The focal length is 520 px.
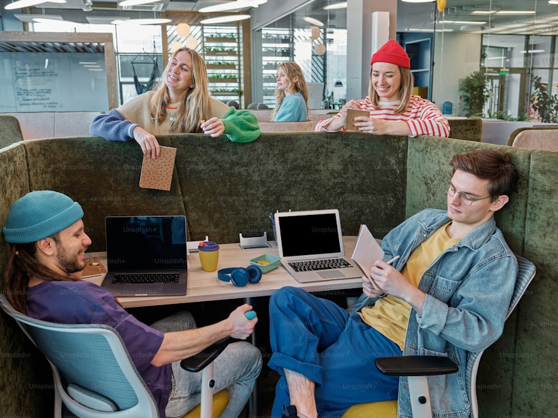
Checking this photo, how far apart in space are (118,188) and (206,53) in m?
10.5

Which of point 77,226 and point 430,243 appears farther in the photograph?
point 430,243

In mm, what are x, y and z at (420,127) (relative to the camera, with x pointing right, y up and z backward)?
(657, 380, -2434)

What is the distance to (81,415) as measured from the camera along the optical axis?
4.77ft

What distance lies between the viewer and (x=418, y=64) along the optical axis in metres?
10.3

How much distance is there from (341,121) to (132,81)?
1048cm

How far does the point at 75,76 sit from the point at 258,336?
15.2ft

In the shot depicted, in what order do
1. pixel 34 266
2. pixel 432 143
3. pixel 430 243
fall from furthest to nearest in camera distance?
pixel 432 143 → pixel 430 243 → pixel 34 266

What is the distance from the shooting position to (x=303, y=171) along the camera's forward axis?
2.61m

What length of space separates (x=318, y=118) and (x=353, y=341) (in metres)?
4.29

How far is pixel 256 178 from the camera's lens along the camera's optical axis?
2557 millimetres

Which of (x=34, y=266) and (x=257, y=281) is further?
(x=257, y=281)

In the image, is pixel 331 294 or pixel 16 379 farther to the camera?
pixel 331 294

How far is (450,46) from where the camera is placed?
26.6 ft

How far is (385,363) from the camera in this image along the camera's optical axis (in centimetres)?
142

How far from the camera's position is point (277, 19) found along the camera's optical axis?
1036 cm

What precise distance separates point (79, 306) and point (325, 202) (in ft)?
4.97

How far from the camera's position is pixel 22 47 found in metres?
5.80

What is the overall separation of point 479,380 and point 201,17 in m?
11.8

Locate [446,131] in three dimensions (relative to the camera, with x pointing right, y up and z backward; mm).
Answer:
(775, 360, -2423)

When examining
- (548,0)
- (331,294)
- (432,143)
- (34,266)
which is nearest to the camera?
(34,266)

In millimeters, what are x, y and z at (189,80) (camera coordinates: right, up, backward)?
(-478, 685, -2752)

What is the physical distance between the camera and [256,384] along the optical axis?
2.23 m
